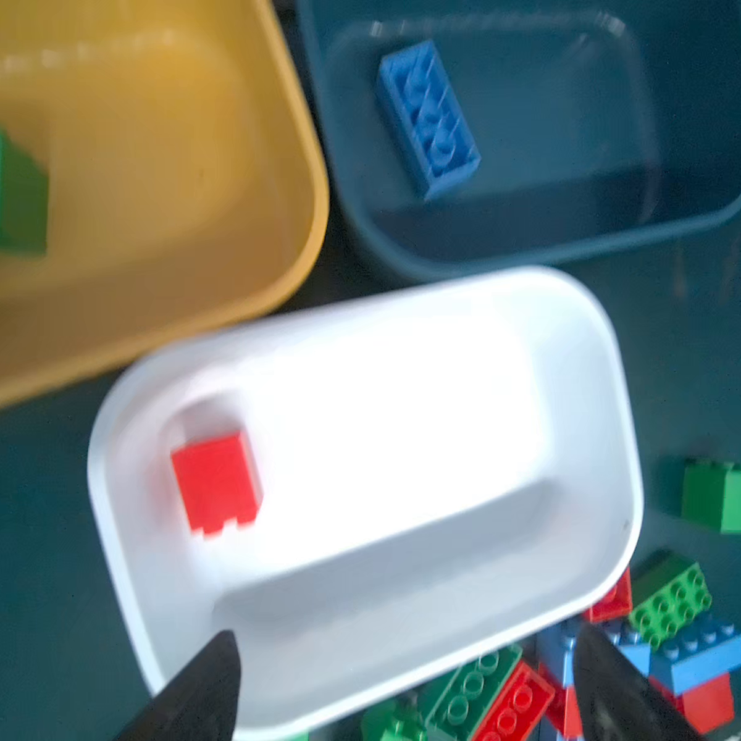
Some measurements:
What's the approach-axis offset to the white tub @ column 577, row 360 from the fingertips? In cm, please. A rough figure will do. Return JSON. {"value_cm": 14}
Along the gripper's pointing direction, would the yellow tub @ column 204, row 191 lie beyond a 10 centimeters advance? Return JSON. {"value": true}
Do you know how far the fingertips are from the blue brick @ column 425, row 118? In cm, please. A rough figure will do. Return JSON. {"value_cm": 24}
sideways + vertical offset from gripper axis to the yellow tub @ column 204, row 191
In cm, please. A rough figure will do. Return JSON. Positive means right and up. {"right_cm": -10, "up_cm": 8}
